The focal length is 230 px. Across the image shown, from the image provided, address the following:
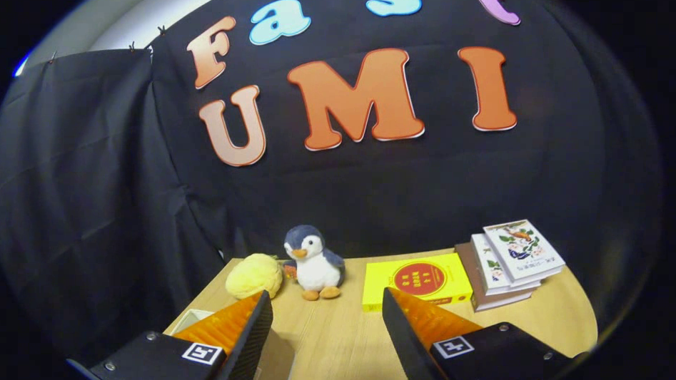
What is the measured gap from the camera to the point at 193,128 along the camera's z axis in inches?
32.86

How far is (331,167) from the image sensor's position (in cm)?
71.8

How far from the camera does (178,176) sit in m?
0.928

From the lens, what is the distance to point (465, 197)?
62.3cm

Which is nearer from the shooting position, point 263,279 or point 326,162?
point 263,279

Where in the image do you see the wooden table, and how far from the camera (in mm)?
[343,360], 336 mm

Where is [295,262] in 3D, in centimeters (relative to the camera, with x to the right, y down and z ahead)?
(-11.2, 21.9, 58.6)

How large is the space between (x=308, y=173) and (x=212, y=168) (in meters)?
0.453

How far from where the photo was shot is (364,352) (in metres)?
0.349

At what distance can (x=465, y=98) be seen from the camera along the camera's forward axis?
53.0 centimetres

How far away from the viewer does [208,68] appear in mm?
713

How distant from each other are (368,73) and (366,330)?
0.738 m

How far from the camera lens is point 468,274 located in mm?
461

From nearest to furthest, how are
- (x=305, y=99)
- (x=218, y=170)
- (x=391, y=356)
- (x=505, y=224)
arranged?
1. (x=391, y=356)
2. (x=505, y=224)
3. (x=305, y=99)
4. (x=218, y=170)

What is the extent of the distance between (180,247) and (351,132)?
0.923 meters

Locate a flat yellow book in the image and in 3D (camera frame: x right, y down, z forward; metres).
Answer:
(416, 279), at (0.188, 0.239, 0.493)

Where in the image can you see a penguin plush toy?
[313,262]

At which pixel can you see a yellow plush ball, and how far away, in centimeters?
(254, 275), 53.9 centimeters

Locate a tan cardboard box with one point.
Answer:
(272, 378)

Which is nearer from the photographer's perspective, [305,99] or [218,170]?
[305,99]

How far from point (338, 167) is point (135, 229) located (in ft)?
3.037

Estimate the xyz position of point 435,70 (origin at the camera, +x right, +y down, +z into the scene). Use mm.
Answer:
(272, -377, 528)
